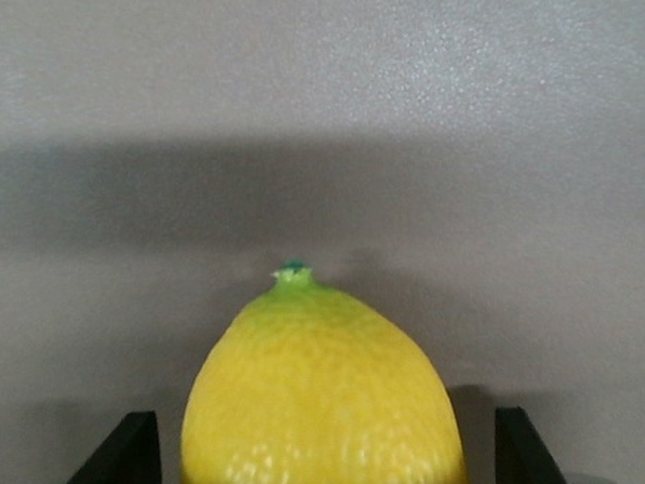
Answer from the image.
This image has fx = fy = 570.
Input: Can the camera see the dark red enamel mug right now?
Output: No.
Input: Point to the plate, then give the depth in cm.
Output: No plate visible.
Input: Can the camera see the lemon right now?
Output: Yes.
